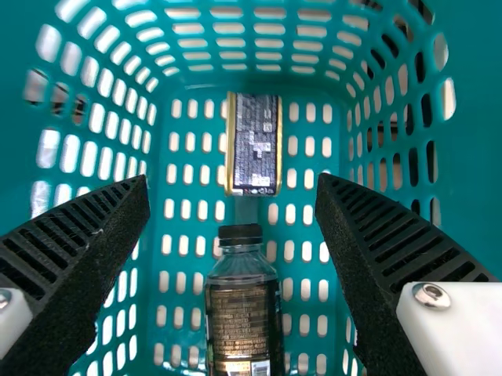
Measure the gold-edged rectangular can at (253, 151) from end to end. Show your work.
True size ≈ 9.1 cm
Endpoints: (252, 195), (255, 95)
Size in pixels = √((255 − 252)² + (195 − 95)²) = 100 px
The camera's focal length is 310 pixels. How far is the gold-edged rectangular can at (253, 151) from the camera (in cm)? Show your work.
Distance = focal length × true size / size in pixels = 310 × 9.1 / 100 = 28.2 cm
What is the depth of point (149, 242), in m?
0.323
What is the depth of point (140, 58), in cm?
27.9
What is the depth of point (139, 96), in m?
0.296
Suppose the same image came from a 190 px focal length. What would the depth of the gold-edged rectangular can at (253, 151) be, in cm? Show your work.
Distance = focal length × true size / size in pixels = 190 × 9.1 / 100 = 17.3 cm
